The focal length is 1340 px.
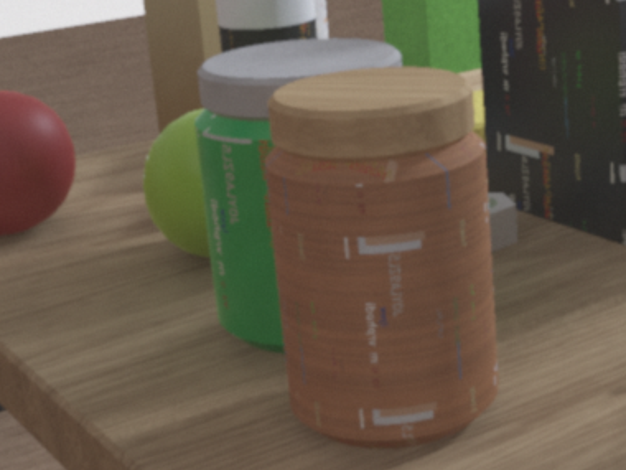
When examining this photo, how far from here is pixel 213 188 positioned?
472 millimetres

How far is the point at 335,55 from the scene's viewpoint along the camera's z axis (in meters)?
0.475

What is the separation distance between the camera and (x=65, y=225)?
65.4 cm

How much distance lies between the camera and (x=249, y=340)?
18.91 inches

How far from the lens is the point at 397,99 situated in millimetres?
379

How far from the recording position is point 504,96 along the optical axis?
1.957 feet

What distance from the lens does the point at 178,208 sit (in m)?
0.555
